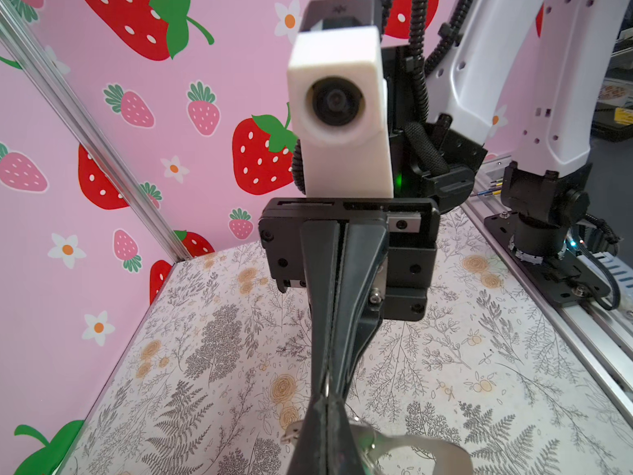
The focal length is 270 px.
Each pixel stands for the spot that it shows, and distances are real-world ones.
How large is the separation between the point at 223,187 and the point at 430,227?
25.19 inches

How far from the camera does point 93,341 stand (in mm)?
528

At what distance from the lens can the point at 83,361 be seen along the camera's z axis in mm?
501

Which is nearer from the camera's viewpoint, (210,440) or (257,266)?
(210,440)

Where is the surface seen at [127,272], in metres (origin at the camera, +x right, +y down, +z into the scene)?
(-0.431, 0.076, 0.642)

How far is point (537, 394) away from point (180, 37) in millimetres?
757

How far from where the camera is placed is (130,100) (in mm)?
597

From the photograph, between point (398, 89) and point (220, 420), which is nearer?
point (398, 89)

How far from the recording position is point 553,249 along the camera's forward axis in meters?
0.384

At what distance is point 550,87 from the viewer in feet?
0.947

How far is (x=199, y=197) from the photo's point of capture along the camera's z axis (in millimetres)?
722

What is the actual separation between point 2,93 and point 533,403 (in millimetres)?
901

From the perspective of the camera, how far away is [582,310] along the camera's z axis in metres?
0.337

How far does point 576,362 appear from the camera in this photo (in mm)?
297

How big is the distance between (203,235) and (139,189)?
0.182m

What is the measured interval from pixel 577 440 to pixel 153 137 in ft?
2.728

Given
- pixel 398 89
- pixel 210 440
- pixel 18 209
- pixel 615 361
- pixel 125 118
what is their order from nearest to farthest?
pixel 398 89, pixel 615 361, pixel 210 440, pixel 18 209, pixel 125 118

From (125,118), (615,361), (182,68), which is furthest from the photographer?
(125,118)

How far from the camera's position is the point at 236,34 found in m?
0.534

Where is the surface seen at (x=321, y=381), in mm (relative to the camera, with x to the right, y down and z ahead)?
(2, 48, 96)

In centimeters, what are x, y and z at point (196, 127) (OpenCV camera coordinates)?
(-26.2, -22.5, 62.5)

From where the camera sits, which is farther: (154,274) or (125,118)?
(154,274)

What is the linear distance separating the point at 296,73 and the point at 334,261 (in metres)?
0.073
